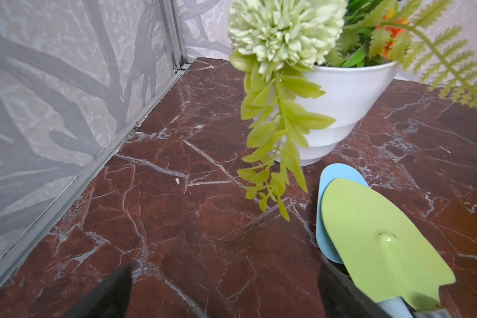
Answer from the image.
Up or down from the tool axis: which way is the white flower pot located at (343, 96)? up
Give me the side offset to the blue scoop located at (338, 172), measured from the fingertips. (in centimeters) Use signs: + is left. -11.7
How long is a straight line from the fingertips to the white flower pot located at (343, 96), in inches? 5.3
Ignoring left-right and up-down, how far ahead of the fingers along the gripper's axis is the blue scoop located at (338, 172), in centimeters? 10.7
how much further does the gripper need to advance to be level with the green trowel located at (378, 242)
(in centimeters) 4.3
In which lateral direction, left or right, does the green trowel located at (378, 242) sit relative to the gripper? right
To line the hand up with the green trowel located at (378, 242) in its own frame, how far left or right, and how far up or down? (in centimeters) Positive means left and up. (-12.0, -2.6)
